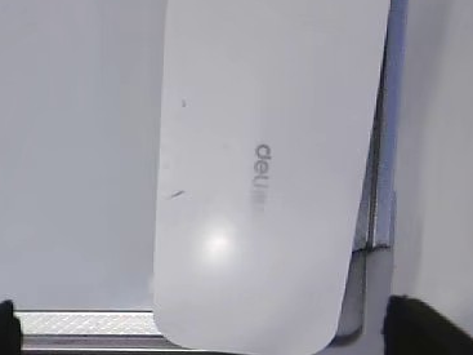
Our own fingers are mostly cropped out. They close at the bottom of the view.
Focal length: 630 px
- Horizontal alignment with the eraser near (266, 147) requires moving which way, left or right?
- Right
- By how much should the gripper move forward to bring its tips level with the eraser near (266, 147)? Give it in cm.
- 8.4 centimetres
